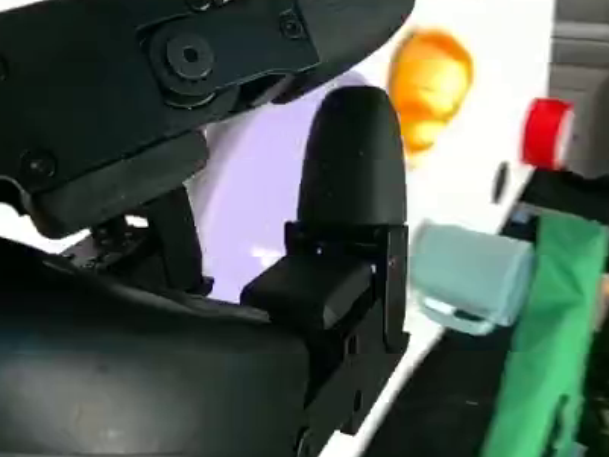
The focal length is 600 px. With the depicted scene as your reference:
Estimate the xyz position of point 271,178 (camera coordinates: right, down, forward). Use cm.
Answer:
(-1.9, -2.8, 33.5)

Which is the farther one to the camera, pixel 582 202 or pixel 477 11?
pixel 582 202

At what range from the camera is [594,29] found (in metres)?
1.843

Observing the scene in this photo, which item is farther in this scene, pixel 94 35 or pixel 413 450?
pixel 413 450

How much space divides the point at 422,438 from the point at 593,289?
1.574ft

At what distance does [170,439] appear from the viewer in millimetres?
63

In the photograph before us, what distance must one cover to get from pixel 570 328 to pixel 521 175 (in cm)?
38.7

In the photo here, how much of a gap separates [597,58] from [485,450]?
1.468 metres

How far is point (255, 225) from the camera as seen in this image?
1.086 feet

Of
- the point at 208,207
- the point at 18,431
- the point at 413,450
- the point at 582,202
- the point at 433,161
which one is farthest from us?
the point at 582,202

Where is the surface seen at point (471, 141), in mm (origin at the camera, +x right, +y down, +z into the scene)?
(176, -92, 622)

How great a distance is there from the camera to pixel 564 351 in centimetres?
105.0

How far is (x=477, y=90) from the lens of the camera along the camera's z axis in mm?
603

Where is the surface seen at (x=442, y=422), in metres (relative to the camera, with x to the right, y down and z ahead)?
(0.208, 0.293, 0.897)

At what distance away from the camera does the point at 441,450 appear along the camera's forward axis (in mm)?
868

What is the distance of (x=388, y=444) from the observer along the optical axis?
875 mm

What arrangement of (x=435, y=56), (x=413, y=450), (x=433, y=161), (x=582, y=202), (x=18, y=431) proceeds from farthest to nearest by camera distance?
1. (x=582, y=202)
2. (x=413, y=450)
3. (x=433, y=161)
4. (x=435, y=56)
5. (x=18, y=431)

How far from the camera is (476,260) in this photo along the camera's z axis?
1.721ft

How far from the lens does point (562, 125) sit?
30.62 inches

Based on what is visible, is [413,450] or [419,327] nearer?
[419,327]

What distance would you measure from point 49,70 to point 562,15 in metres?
2.235

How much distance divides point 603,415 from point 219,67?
193.73 inches

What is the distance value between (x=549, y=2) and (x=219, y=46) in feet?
2.548
